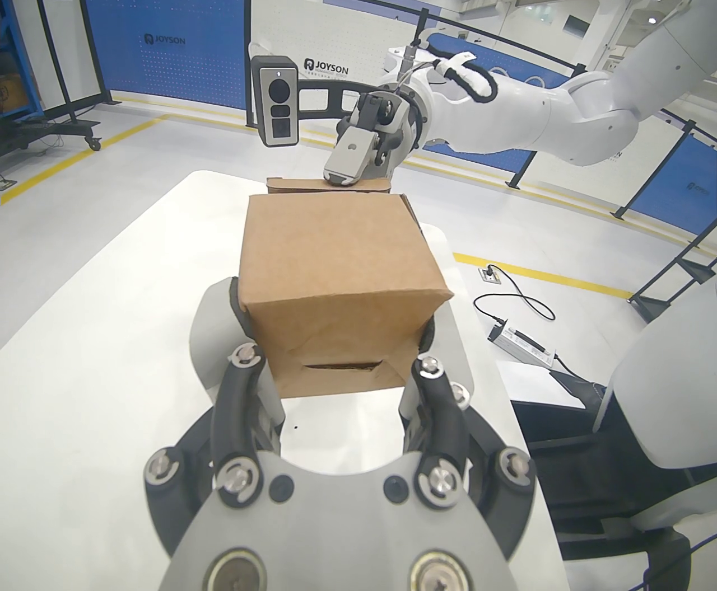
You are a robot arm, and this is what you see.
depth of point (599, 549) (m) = 0.51
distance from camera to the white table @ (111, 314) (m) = 0.31
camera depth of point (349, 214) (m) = 0.13
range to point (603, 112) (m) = 0.30
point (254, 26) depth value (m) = 2.10
